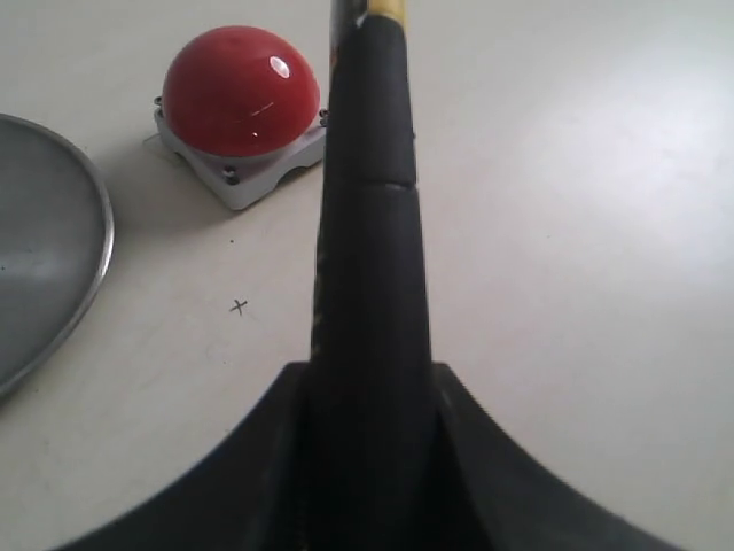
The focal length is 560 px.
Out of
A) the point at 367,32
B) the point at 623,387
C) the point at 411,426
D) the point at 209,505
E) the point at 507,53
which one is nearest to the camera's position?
the point at 209,505

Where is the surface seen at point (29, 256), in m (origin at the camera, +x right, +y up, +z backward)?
(-0.178, -0.003, -0.303)

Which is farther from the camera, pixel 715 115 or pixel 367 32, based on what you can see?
pixel 715 115

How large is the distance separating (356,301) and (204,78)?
0.804 feet

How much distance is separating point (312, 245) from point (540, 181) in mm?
159

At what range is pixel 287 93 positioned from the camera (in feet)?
1.029

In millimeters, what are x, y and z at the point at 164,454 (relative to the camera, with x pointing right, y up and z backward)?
(-92, -93, -260)

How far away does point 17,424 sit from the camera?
0.856 ft

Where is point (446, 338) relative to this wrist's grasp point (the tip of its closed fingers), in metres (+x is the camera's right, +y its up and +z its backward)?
(0.043, -0.016, -0.186)

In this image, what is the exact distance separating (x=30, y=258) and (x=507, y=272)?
263 mm

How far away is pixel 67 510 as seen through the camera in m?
0.244

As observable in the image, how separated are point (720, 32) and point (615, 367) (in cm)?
35.1

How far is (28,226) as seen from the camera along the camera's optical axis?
311 millimetres

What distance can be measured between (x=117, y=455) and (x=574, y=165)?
0.321 m

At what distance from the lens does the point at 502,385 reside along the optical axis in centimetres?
29.4

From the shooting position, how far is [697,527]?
0.266m

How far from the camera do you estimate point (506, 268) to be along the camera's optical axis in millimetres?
334

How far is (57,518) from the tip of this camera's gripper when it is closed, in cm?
19.8

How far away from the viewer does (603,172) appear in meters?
0.384

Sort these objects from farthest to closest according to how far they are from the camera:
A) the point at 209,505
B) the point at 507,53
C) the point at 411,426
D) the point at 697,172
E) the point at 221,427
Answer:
the point at 507,53 > the point at 697,172 > the point at 221,427 > the point at 411,426 > the point at 209,505

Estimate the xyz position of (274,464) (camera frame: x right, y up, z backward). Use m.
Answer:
(-0.012, -0.029, -0.077)

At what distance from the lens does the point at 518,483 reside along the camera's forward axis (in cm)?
7.3

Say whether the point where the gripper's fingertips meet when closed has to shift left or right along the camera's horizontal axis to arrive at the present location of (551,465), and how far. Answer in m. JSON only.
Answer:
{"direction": "right", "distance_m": 0.088}

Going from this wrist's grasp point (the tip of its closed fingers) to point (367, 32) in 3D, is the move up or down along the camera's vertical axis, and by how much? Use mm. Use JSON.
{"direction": "up", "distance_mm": 81}

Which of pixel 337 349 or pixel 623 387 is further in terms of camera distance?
pixel 623 387

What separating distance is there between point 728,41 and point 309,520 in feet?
1.791

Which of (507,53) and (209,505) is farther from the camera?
(507,53)
